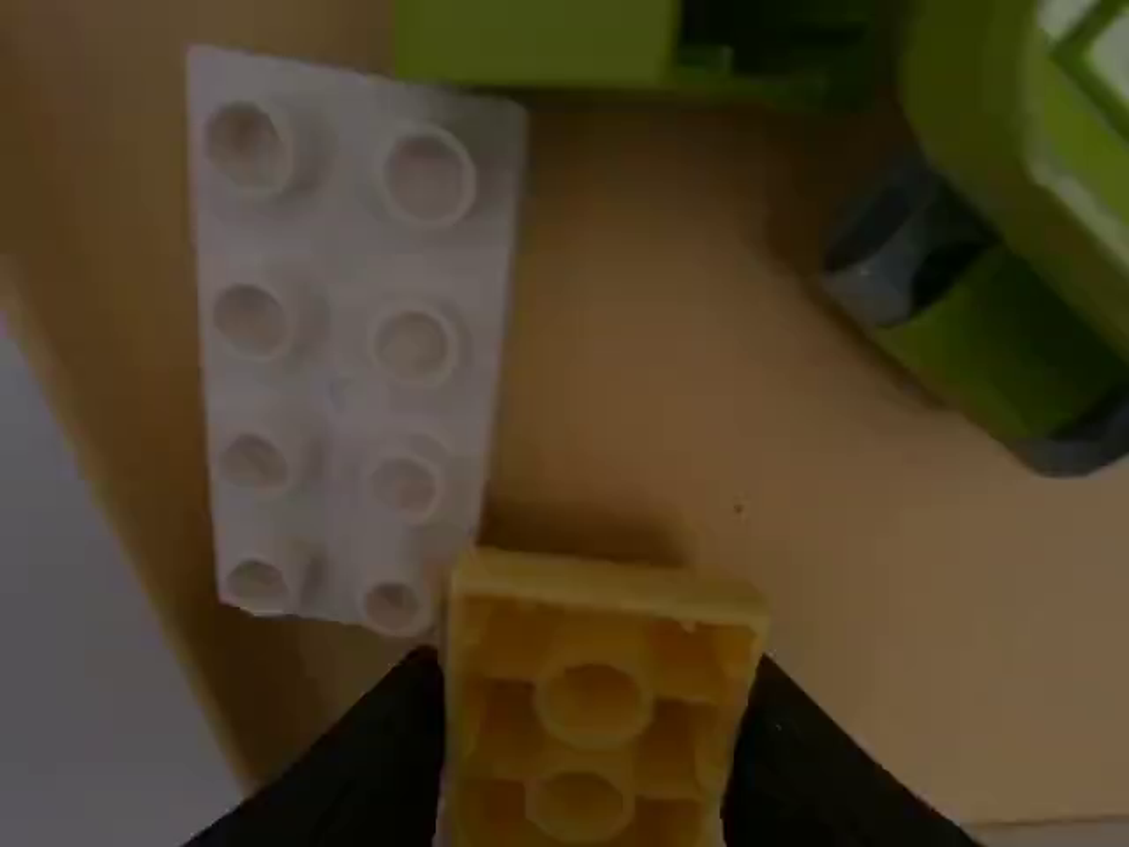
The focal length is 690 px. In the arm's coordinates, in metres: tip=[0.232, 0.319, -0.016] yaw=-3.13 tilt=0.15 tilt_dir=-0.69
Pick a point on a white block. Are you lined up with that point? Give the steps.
White block: pixel (346, 344)
Spot straight below the gripper: (583, 680)
Gap right in the image ~ -0.025 m
Gap up in the image ~ 0.047 m
Image right, in the arm's axes = (cos(yaw), sin(yaw)) = (cos(-3.13), sin(-3.13)) = (-1.000, -0.012)
Image up, in the arm's axes = (-sin(yaw), cos(yaw)) = (0.012, -1.000)
Move = gap right * image right + gap up * image up = -0.025 * (-1.000, -0.012) + 0.047 * (0.012, -1.000) = (0.026, -0.047) m
Goal = tip + move = (0.232, 0.319) + (0.026, -0.047) = (0.258, 0.272) m
Distance to move = sqrt(0.026**2 + (-0.047)**2) = 0.054 m
Lined up (within 0.02 m)? 0.054 >= 0.02, so no
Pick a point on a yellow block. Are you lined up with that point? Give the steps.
Yellow block: pixel (598, 701)
Spot straight below the gripper: (583, 680)
Gap right in the image ~ 0.003 m
Gap up in the image ~ 0.015 m, ignoring height (the point only appears below the landing spot because of the viewpoint)
Image right, in the arm's axes = (cos(yaw), sin(yaw)) = (cos(-3.13), sin(-3.13)) = (-1.000, -0.012)
Image up, in the arm's axes = (-sin(yaw), cos(yaw)) = (0.012, -1.000)
Move = gap right * image right + gap up * image up = 0.003 * (-1.000, -0.012) + 0.015 * (0.012, -1.000) = (-0.003, -0.015) m
Goal = tip + move = (0.232, 0.319) + (-0.003, -0.015) = (0.229, 0.304) m
Distance to move = sqrt((-0.003)**2 + (-0.015)**2) = 0.015 m
Lined up (within 0.02 m)? 0.015 < 0.02, so yes
